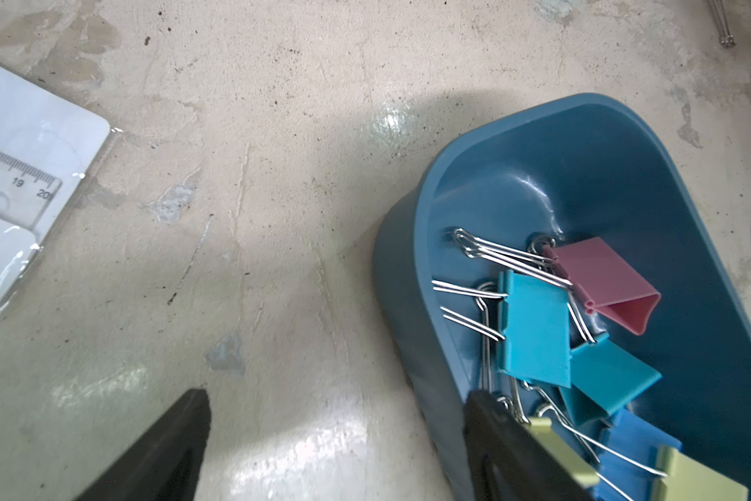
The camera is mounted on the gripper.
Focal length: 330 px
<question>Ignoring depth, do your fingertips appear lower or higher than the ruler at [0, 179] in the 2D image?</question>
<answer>Lower</answer>
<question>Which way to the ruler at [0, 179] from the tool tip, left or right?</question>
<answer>Left</answer>
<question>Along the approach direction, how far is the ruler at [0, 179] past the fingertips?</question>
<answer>~56 mm</answer>
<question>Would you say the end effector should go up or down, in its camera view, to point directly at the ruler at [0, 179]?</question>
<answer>Up</answer>
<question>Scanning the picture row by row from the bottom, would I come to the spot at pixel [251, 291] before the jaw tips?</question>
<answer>No</answer>
